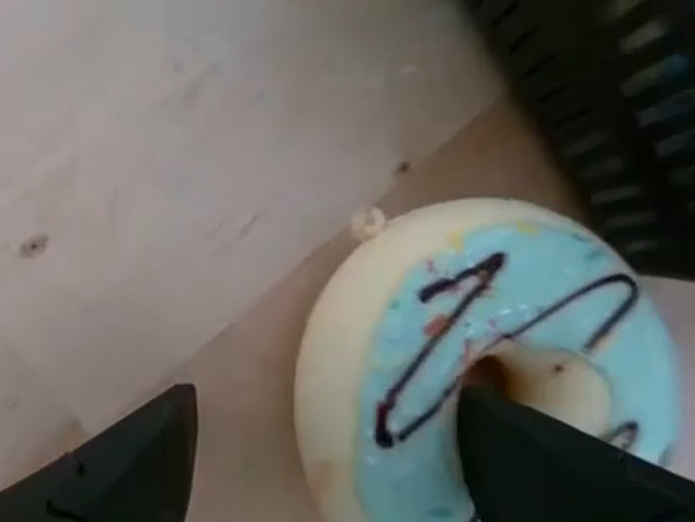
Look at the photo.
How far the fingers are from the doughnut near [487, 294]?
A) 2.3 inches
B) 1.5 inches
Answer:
B)
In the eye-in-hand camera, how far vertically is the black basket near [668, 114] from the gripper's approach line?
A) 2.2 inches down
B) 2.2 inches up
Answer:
B)
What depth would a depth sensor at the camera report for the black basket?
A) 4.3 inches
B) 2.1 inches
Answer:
A)
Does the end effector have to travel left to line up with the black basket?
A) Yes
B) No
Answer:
B)
